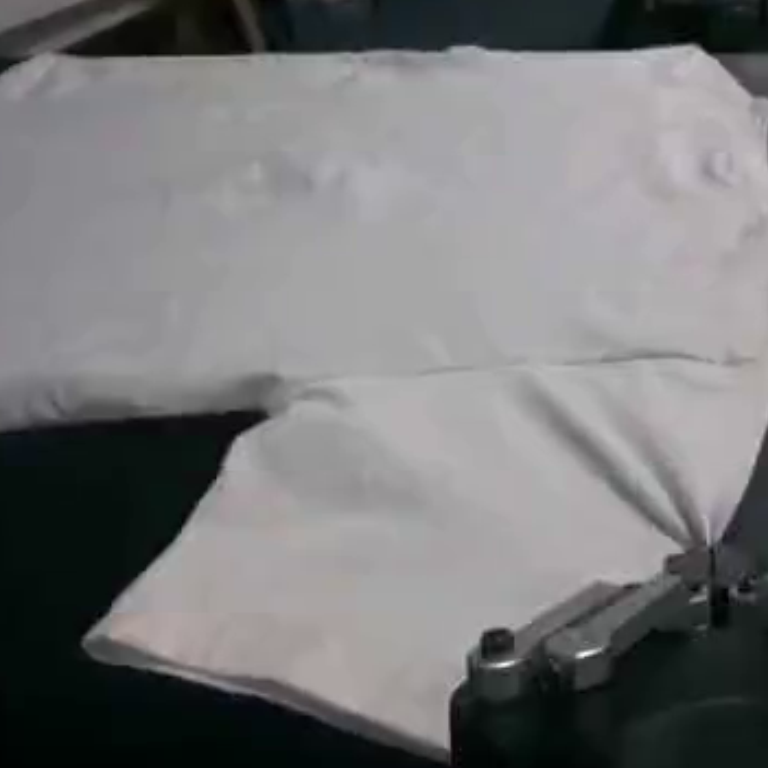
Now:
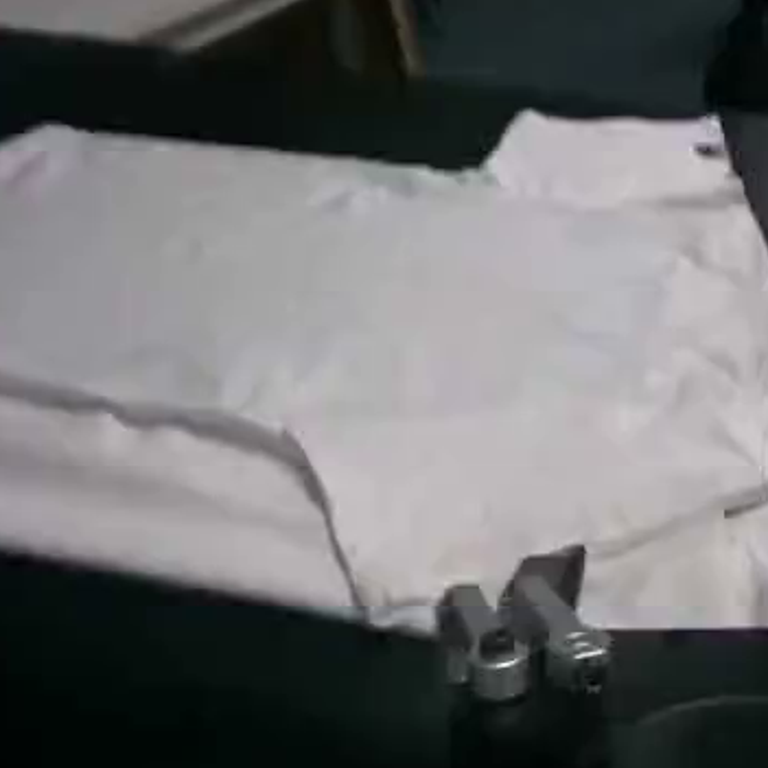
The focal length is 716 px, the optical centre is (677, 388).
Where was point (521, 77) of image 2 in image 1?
hidden
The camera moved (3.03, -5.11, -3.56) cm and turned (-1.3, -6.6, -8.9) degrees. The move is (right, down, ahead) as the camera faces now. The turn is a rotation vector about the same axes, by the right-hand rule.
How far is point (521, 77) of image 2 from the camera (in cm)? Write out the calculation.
In image 1: hidden, so can't triangulate
Depth by eye ≈ 284.5 cm
